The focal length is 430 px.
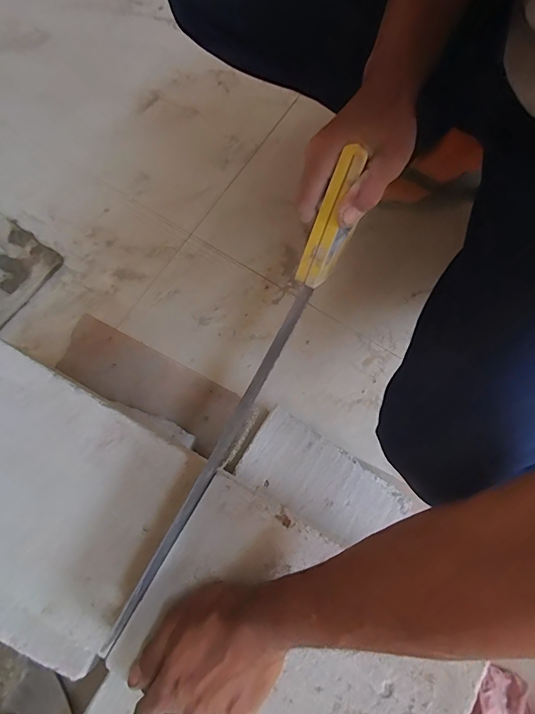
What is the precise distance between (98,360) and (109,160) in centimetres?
35.0

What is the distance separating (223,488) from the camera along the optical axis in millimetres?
433

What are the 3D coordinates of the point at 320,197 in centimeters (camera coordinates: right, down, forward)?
(4.6, -13.7, 37.2)

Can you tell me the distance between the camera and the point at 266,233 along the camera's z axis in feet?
2.203

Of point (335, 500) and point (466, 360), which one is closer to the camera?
point (466, 360)

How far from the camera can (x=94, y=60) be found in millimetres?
762

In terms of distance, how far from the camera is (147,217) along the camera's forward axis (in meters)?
0.693

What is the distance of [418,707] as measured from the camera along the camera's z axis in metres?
0.376

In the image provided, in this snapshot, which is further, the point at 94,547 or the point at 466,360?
the point at 94,547

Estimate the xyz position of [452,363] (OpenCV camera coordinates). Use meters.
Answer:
(0.144, 0.005, 0.335)

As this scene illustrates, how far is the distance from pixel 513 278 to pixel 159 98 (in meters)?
0.680

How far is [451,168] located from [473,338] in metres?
0.378

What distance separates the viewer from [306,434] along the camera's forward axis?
518mm

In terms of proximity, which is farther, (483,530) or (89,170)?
(89,170)

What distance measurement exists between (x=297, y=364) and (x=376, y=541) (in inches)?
13.06

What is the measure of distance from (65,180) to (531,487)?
772 millimetres

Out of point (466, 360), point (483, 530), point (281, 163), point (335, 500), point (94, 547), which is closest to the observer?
point (483, 530)

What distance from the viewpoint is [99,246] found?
0.679 m

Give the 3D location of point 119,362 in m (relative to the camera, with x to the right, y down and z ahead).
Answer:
(-0.213, 0.008, 0.622)

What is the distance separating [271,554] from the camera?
413 mm

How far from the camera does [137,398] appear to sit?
23.67 inches

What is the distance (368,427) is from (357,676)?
0.922 ft

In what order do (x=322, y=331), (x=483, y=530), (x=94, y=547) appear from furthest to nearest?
(x=322, y=331), (x=94, y=547), (x=483, y=530)
